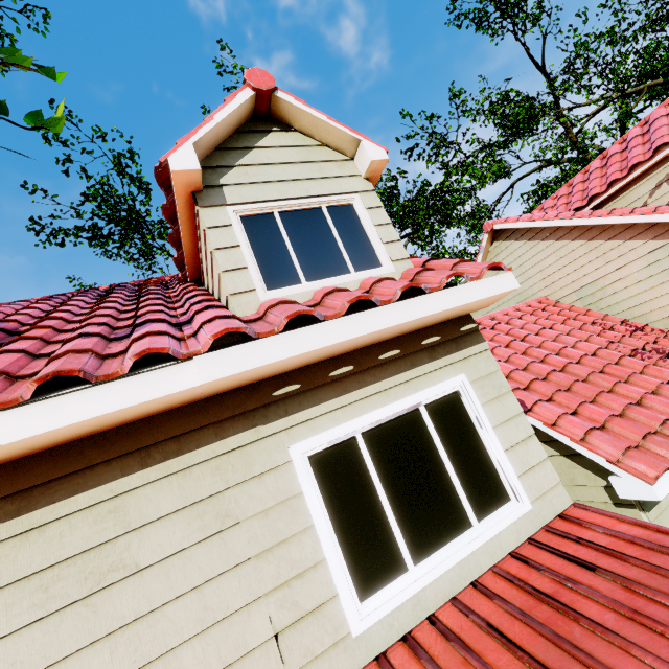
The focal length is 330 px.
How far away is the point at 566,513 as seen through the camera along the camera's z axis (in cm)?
325

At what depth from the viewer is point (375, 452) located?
3010 millimetres

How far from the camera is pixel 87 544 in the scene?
215cm

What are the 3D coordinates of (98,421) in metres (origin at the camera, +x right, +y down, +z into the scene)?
(-1.51, 0.56, 2.14)

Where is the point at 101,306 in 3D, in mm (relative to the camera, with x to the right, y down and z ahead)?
(-2659, -317, 3824)

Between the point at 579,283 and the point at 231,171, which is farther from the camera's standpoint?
the point at 579,283

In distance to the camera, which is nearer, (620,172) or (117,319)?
(117,319)

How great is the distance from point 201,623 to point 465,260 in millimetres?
4017

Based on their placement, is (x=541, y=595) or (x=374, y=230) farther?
(x=374, y=230)

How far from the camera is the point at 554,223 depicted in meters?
9.22

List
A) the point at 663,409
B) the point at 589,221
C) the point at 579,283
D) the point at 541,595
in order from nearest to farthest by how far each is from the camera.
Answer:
the point at 541,595, the point at 663,409, the point at 589,221, the point at 579,283

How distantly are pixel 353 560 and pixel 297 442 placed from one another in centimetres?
101

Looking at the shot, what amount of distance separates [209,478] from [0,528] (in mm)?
1213

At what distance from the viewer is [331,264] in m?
3.61

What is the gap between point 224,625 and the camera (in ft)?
7.28

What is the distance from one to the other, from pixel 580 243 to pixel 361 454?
9.49 meters

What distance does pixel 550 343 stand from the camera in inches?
298

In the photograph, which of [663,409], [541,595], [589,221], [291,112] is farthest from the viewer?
[589,221]

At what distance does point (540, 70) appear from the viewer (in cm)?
2681

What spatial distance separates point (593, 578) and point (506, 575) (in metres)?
0.59

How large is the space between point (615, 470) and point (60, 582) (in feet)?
20.3

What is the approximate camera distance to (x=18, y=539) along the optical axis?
6.80 feet

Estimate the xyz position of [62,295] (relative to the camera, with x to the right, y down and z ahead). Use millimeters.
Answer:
(-4783, -688, 5875)
